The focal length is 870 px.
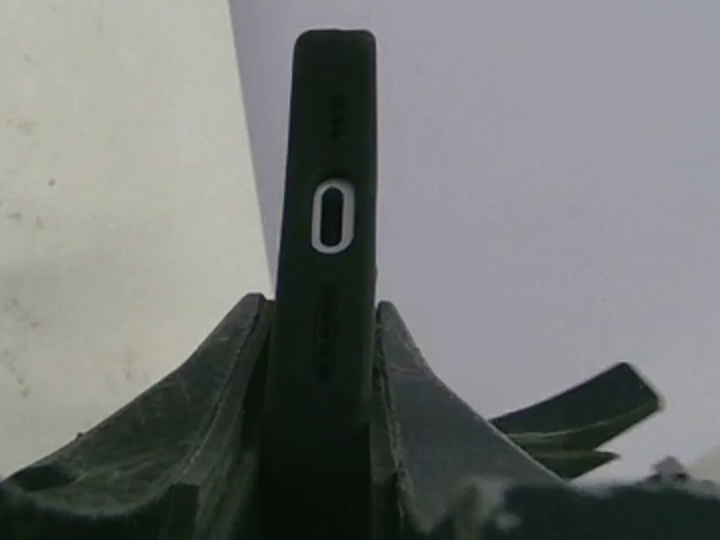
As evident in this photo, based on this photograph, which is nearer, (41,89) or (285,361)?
(285,361)

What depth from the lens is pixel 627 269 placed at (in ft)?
2.531

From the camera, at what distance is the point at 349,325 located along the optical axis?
0.333ft

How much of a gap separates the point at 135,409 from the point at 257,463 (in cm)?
1.5

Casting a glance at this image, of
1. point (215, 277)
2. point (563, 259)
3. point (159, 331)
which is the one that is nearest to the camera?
point (159, 331)

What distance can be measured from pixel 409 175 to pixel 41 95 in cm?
39.0

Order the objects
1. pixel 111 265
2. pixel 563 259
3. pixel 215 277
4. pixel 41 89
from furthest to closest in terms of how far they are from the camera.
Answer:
pixel 563 259 → pixel 215 277 → pixel 111 265 → pixel 41 89

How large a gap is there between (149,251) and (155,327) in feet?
0.172

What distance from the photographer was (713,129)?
2.472 ft

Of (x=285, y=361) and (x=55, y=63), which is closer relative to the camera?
(x=285, y=361)

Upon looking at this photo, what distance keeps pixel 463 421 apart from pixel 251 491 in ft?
0.077

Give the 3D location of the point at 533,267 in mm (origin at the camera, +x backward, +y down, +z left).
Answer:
(-789, -4, -157)

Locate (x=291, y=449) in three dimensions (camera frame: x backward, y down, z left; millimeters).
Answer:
(-96, 19, 8)

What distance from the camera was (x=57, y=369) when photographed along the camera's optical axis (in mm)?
482

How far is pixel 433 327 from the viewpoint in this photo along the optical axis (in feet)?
2.661

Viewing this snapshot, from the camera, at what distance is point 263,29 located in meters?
0.848

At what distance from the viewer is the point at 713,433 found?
2.485 feet

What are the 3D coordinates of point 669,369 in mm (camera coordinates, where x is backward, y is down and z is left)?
(-765, 86, -270)

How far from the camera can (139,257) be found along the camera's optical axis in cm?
58.3

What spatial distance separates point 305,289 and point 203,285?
0.576 m

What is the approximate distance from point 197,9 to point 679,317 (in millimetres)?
498

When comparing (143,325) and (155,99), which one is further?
(155,99)

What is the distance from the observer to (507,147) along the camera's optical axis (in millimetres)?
794
